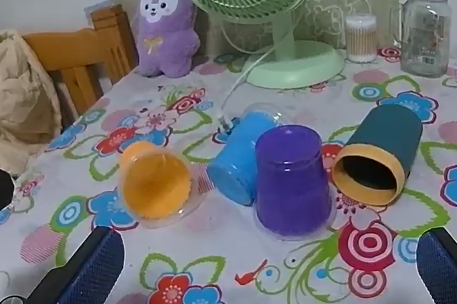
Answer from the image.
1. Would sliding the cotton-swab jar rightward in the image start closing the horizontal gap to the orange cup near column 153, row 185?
no
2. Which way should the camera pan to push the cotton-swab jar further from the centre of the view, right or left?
left
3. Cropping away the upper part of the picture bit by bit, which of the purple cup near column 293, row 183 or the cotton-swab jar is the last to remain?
the purple cup
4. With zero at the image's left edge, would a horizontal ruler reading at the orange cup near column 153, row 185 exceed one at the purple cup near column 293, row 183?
no
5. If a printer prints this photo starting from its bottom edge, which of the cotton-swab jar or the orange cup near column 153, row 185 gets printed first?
the orange cup
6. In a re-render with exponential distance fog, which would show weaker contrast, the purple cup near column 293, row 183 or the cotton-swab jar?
the cotton-swab jar
